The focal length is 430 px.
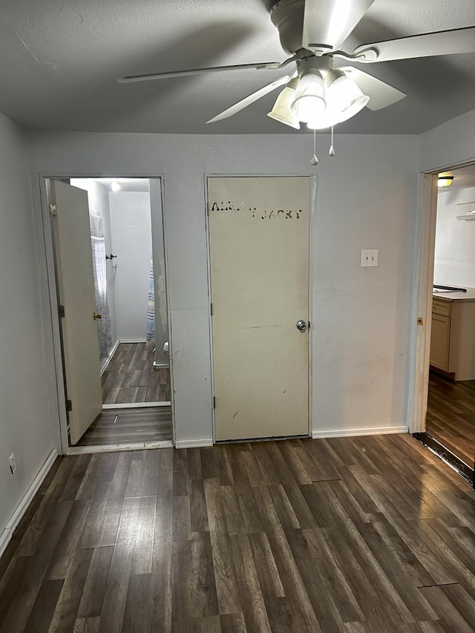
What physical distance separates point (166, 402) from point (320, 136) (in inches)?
105

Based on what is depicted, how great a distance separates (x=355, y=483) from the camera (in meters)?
2.71

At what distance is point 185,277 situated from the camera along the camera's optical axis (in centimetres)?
309

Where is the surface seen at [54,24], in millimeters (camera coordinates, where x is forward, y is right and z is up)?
(1443, -612, 978)

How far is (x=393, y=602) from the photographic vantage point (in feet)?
5.97

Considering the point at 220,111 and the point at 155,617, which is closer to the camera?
the point at 155,617

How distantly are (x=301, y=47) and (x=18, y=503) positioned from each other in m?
2.60

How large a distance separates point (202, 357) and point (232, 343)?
24 centimetres

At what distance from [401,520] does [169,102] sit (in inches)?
100

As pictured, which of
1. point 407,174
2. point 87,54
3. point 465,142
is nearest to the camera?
point 87,54

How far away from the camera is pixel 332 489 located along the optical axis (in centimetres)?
265

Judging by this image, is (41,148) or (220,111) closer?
(220,111)

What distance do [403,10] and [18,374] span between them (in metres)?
2.51

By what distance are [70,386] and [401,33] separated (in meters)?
2.92

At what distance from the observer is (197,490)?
8.73 feet

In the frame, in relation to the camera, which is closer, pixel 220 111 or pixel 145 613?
pixel 145 613

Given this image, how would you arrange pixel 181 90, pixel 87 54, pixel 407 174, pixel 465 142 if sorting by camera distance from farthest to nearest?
1. pixel 407 174
2. pixel 465 142
3. pixel 181 90
4. pixel 87 54

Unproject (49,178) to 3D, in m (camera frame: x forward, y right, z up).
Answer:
(2.90, -1.27, 0.93)

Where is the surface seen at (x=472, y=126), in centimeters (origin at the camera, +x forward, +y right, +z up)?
(253, 137, 111)

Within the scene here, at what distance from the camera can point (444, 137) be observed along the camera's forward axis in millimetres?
2793

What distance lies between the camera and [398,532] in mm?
2252

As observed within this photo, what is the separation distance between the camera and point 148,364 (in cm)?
543

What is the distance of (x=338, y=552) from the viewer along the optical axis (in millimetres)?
2119
